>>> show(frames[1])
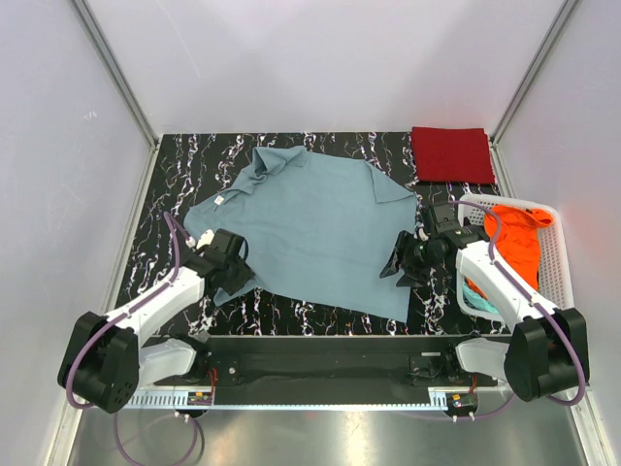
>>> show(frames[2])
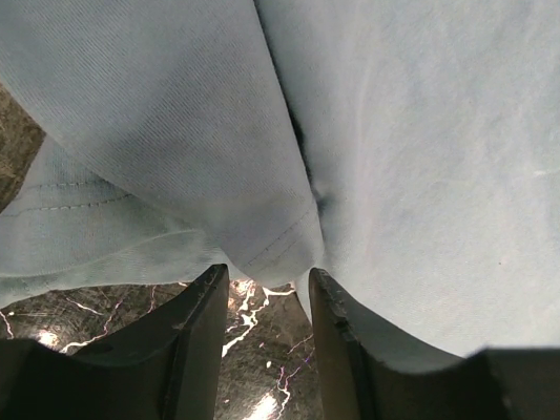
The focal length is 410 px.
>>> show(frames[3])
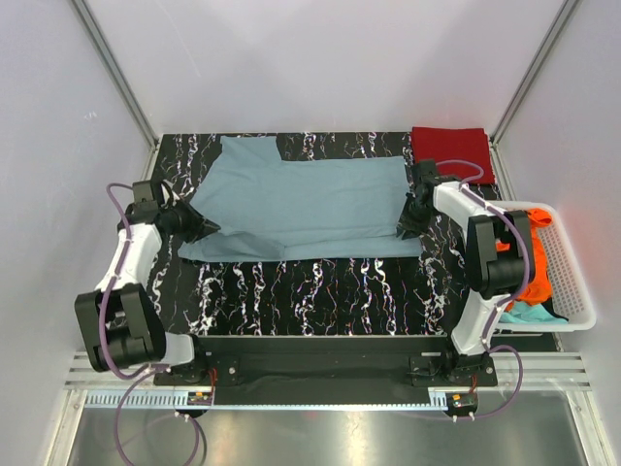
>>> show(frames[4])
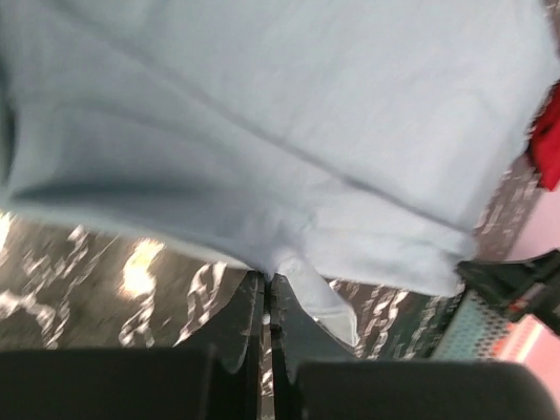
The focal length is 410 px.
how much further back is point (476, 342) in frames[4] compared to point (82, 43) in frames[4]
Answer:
19.7 inches.
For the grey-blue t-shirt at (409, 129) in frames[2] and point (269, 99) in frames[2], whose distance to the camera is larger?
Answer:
The grey-blue t-shirt at (409, 129) in frames[2], I'd say.
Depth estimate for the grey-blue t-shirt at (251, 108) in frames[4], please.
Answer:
I'd say 10.2 inches.
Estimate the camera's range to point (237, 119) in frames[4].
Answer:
Looks like 10.0 inches.
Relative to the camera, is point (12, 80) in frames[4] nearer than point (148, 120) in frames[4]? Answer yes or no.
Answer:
Yes.
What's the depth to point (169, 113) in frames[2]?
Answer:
About 4.6 inches.
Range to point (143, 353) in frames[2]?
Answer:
Roughly 2.8 inches from the viewpoint.
